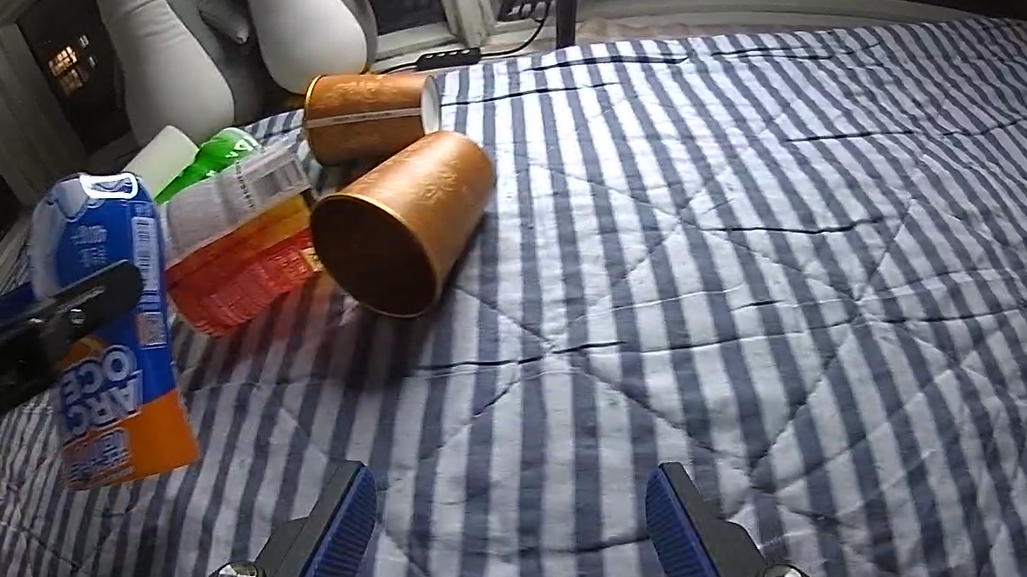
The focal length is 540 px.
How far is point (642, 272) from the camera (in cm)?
25.4
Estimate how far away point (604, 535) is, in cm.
17.8
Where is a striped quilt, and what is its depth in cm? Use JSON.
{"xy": [767, 296], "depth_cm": 22.7}
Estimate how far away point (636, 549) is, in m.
0.173
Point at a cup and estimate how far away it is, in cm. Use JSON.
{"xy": [427, 201], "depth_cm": 23.4}
